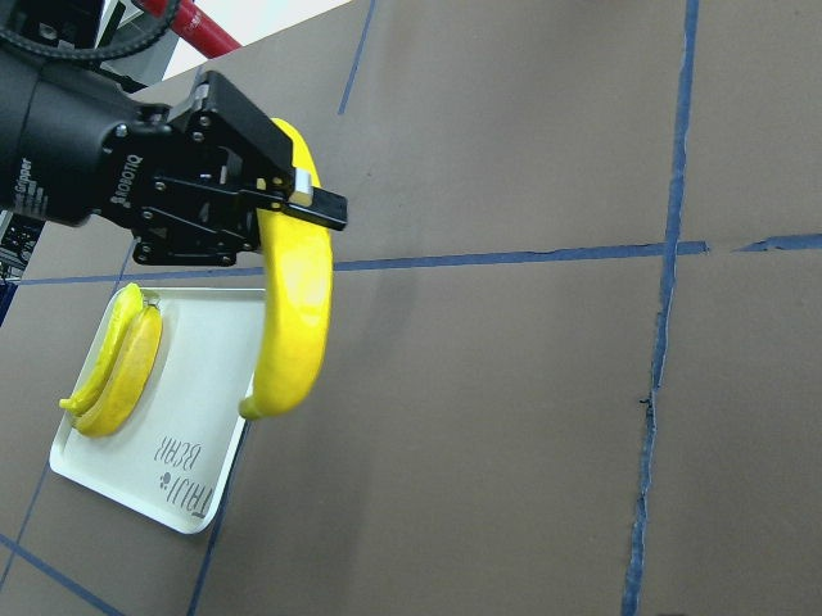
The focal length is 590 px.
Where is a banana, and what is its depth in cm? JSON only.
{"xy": [126, 307], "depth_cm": 80.4}
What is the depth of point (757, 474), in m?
0.345
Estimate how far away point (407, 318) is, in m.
0.545
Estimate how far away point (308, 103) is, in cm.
77.9
